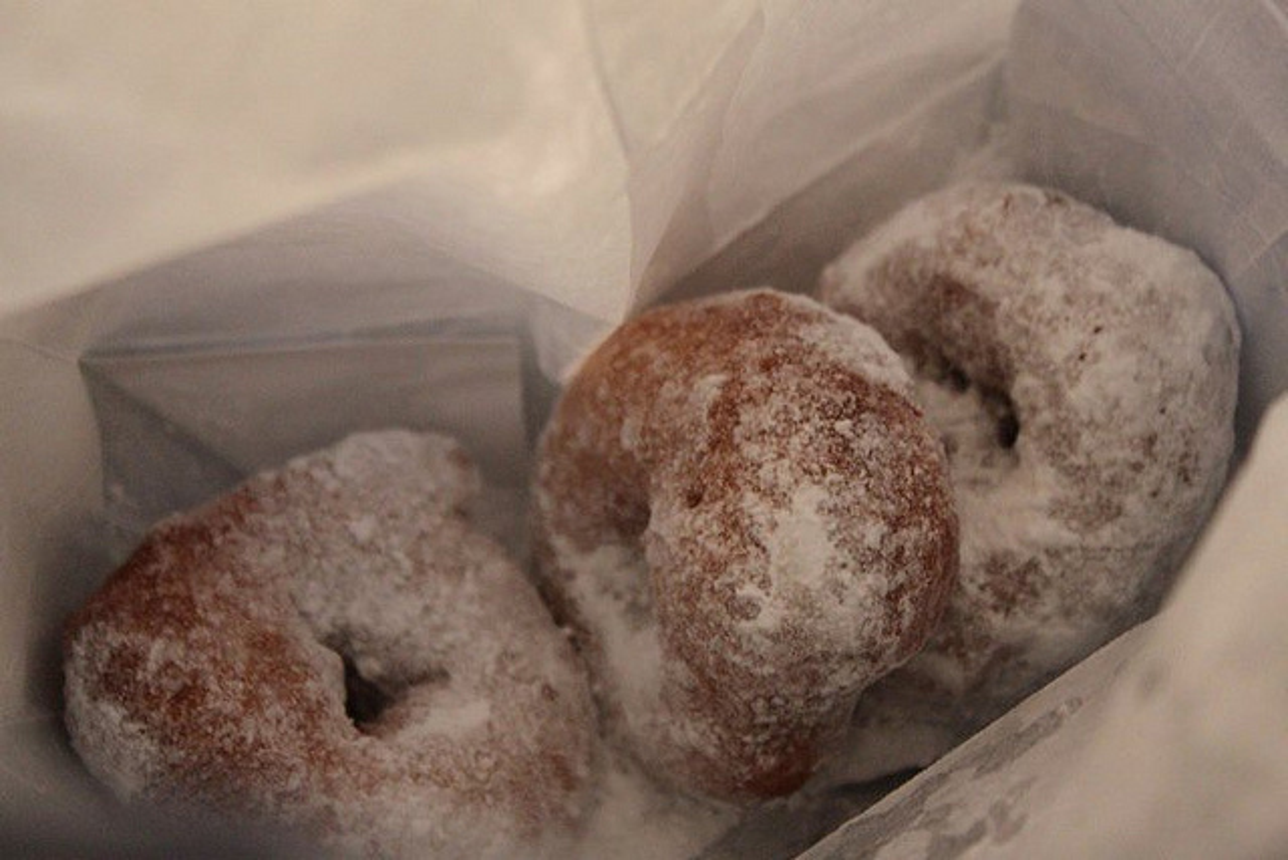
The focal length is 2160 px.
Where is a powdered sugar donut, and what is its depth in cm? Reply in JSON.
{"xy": [1043, 436], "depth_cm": 32.8}
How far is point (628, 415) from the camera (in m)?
0.33
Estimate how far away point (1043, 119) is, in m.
0.36
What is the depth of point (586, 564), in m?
0.34
